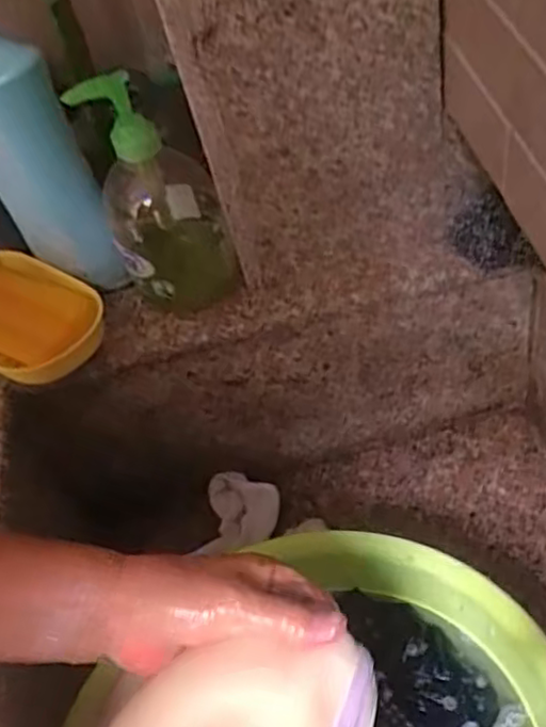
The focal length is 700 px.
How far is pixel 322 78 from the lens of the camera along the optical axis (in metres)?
0.484

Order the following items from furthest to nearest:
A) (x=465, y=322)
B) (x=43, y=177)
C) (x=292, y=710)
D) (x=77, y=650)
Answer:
(x=465, y=322) → (x=43, y=177) → (x=77, y=650) → (x=292, y=710)

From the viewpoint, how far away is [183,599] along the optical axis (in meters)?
0.352

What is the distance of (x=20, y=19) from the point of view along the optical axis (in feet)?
2.081

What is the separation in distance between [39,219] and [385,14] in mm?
285

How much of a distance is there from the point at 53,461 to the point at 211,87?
36.0 cm

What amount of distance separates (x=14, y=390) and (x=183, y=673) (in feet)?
0.990

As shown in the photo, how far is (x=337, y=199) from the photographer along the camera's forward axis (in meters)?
0.548

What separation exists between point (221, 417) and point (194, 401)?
0.102 feet

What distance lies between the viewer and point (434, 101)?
0.515 metres

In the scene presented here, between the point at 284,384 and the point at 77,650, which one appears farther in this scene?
the point at 284,384

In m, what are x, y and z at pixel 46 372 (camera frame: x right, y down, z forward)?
(-0.155, 0.013, 0.541)

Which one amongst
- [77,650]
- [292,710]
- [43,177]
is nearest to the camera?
[292,710]

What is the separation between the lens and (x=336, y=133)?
0.513 metres

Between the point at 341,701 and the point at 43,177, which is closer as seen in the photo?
the point at 341,701

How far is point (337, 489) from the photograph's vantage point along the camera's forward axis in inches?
27.85

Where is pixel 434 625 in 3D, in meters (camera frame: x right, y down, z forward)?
(0.127, 0.208, 0.516)

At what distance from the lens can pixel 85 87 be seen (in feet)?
1.666

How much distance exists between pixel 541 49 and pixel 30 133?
344 millimetres

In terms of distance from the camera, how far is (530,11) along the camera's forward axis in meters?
0.337

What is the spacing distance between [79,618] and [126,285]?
0.317 m

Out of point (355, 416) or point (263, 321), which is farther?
point (355, 416)

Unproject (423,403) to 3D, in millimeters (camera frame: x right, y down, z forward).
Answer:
(155, 44, 695)
